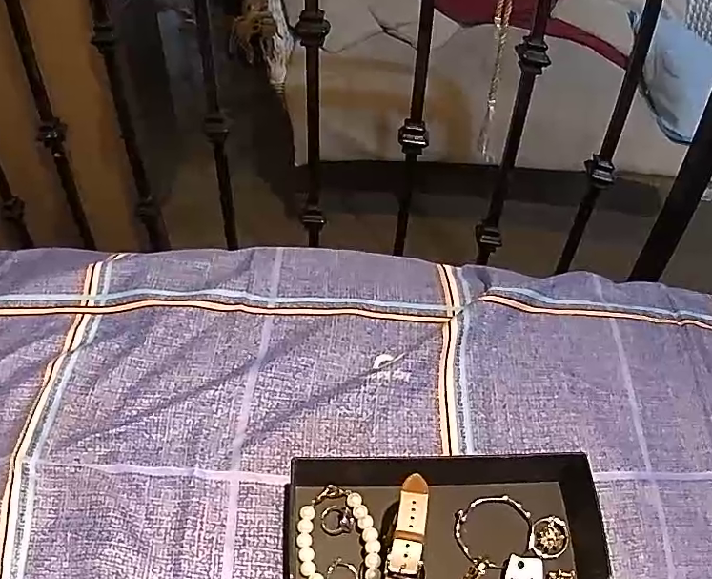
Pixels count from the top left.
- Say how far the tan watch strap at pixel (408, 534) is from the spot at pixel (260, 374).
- 0.174 meters.
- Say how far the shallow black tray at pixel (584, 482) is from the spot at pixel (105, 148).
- 0.673 meters.
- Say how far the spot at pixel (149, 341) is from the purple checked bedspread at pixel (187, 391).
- 0.057 meters.
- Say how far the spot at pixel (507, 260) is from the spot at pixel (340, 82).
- 0.545 meters.
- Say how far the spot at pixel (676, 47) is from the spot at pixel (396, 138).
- 0.777 meters.
